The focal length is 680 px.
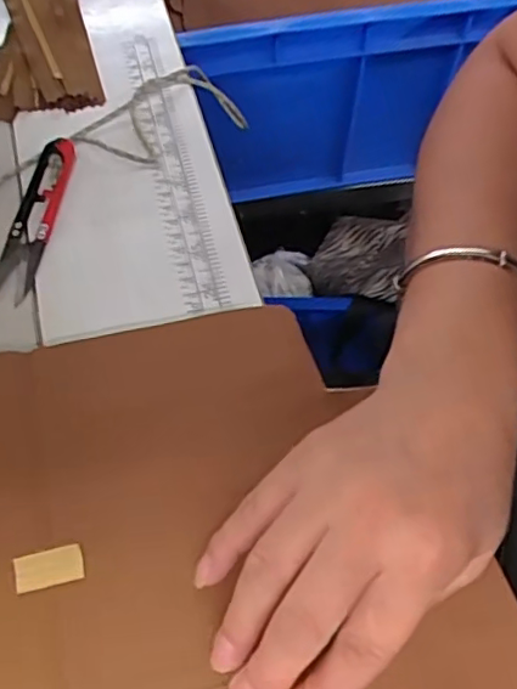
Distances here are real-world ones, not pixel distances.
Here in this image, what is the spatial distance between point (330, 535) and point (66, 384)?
0.476 ft

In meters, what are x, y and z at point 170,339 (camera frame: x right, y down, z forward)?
(-0.043, -0.002, 0.333)

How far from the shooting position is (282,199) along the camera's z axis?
2.398ft

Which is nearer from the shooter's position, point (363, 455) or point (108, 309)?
point (363, 455)

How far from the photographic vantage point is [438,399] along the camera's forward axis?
270 mm

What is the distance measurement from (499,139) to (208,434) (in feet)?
0.69

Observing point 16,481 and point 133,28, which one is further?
point 133,28

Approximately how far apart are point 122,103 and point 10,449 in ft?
0.73

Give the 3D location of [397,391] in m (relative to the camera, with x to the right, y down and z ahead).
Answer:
(0.056, 0.019, 0.279)

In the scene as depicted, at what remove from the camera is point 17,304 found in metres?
0.35

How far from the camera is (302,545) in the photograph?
0.787 feet

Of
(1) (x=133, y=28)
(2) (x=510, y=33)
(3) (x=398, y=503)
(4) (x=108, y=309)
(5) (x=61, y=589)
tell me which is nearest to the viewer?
(3) (x=398, y=503)

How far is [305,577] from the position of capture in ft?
0.77

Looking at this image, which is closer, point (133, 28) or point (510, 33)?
point (510, 33)

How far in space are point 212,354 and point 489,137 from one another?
0.587 ft

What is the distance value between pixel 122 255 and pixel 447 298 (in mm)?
166

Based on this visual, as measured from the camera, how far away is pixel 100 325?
1.095 ft

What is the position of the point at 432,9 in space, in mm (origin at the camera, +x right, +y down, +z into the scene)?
(142, -275, 579)

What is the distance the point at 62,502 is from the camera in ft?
0.93

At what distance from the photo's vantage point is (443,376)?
276 mm

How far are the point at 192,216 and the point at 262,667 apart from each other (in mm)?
231

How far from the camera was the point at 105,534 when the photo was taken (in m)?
0.28

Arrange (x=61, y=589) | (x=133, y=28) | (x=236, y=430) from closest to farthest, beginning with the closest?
(x=61, y=589)
(x=236, y=430)
(x=133, y=28)
